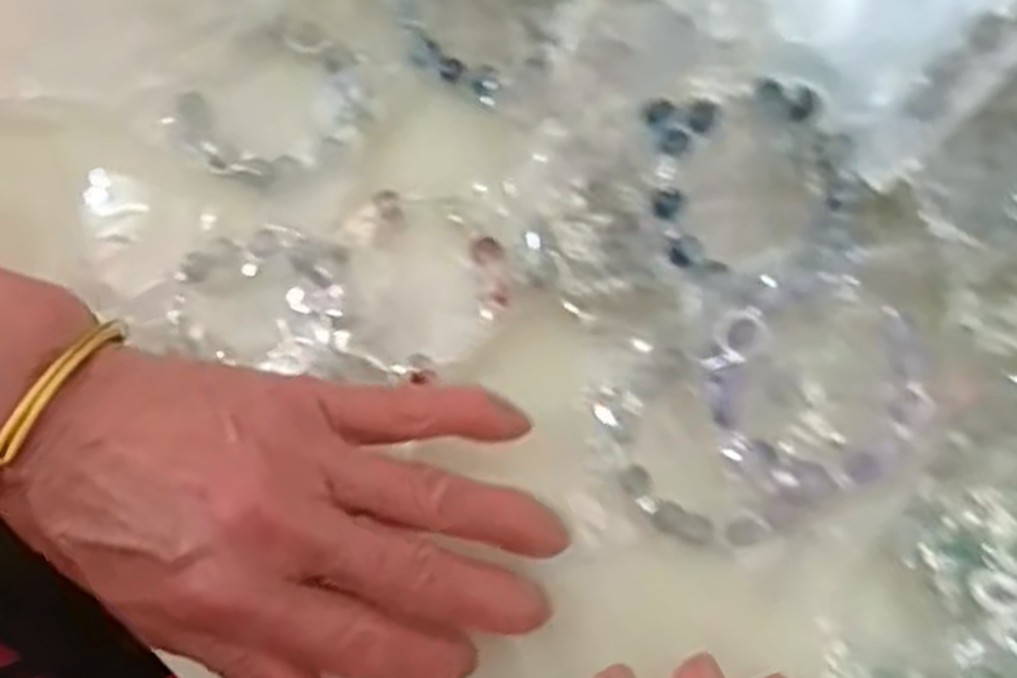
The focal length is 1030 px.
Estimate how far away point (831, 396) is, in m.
0.285
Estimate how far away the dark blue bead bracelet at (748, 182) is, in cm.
30.1
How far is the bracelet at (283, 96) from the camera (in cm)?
33.8
